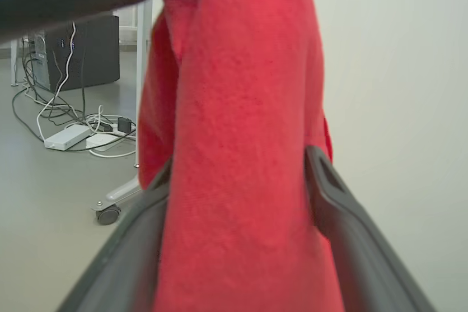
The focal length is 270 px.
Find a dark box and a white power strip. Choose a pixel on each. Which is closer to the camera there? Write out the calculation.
Dark box: pixel (80, 50), depth ≈ 175.1 cm
White power strip: pixel (65, 135), depth ≈ 117.7 cm
Comparison: 117.7 < 175.1
Closer: white power strip
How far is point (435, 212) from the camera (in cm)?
53.5
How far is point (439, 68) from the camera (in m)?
0.466
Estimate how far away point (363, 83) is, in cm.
53.2
